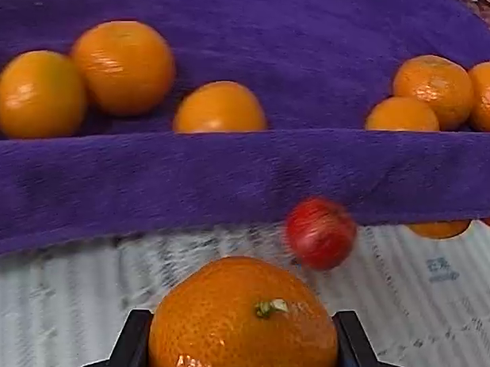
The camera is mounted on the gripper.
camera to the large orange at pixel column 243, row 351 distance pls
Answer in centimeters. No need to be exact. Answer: about 9 centimeters
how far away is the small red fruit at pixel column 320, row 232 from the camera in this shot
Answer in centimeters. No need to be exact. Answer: about 16 centimeters
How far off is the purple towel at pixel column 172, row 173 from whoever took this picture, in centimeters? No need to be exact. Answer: about 14 centimeters
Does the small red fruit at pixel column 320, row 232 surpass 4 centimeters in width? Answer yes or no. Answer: no
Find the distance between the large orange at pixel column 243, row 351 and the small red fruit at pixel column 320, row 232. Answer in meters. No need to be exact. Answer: about 0.07 meters
